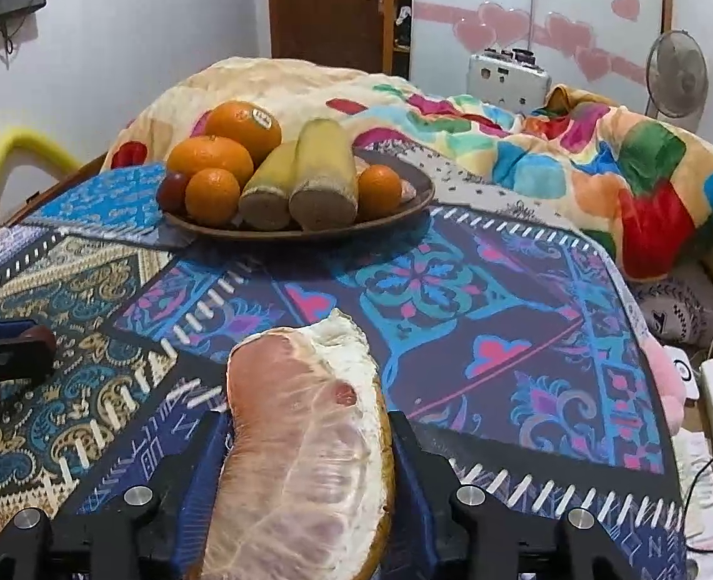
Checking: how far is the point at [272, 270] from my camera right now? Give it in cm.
20.7

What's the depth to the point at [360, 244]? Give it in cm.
23.2

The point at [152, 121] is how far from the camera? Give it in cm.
64.2

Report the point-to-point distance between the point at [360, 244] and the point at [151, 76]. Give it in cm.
183.4

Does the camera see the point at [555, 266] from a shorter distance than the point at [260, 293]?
no

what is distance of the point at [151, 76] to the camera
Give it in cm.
144.7

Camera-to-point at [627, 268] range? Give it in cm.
45.7

